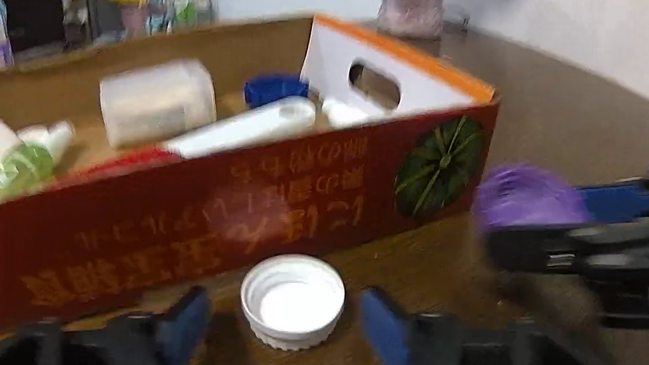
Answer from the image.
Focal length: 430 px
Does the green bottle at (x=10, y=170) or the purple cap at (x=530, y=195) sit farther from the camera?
the green bottle
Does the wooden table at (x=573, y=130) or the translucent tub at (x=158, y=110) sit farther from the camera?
the wooden table
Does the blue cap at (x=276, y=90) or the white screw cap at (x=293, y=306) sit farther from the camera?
the blue cap
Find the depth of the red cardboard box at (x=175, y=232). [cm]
around 16.1 cm
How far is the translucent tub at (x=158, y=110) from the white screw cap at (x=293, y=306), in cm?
around 18.9 cm
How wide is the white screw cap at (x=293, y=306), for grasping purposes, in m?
around 0.040 m
